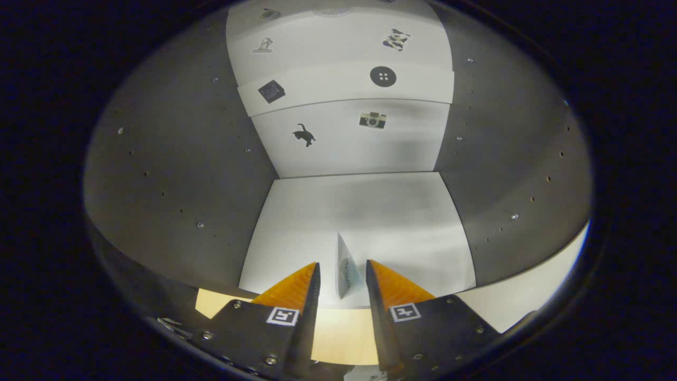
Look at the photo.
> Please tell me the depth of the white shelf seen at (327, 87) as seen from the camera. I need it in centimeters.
about 22.2 cm
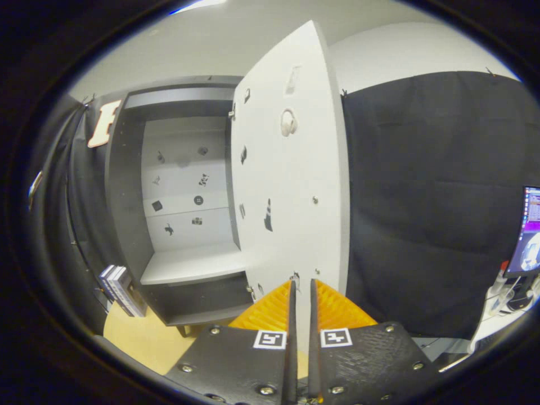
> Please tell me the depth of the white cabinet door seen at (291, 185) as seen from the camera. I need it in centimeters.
about 20.1 cm
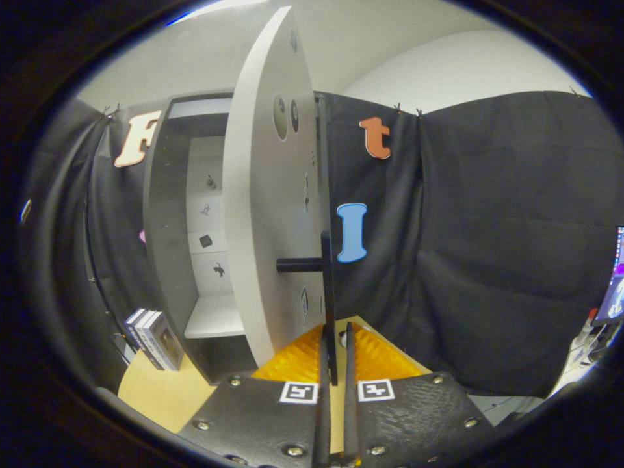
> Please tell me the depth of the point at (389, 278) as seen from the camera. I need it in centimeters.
about 109.3 cm
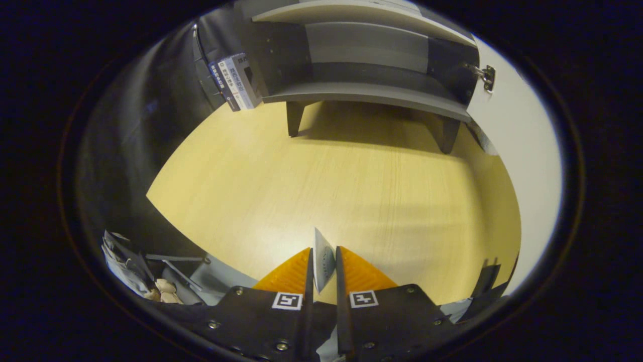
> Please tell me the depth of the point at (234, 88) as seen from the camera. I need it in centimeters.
about 37.8 cm
